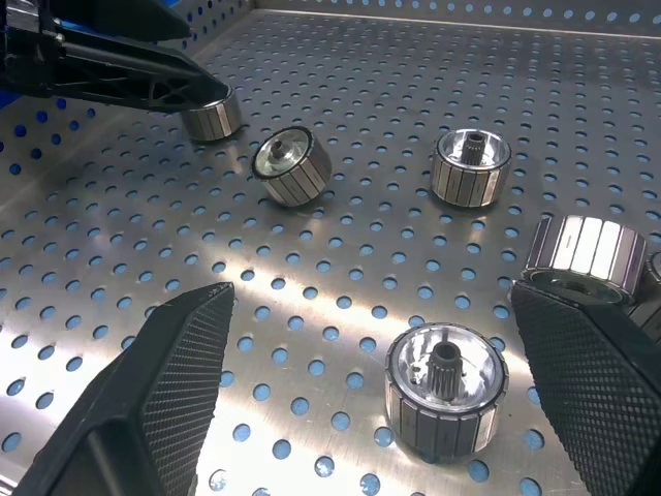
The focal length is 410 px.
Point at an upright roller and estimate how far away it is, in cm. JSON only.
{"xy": [445, 388], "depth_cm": 12.3}
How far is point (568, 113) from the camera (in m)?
0.272
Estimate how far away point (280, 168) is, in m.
0.213
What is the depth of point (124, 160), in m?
0.273
